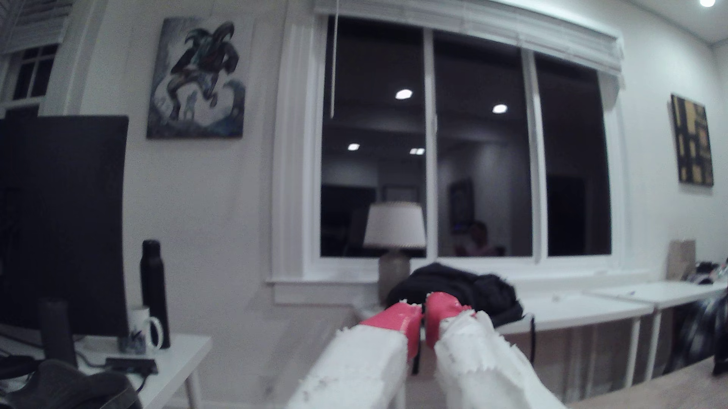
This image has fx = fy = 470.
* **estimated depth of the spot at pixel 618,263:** 1.75 meters.
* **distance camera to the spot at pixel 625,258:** 1.75 meters.
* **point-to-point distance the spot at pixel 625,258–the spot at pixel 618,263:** 0.04 meters.
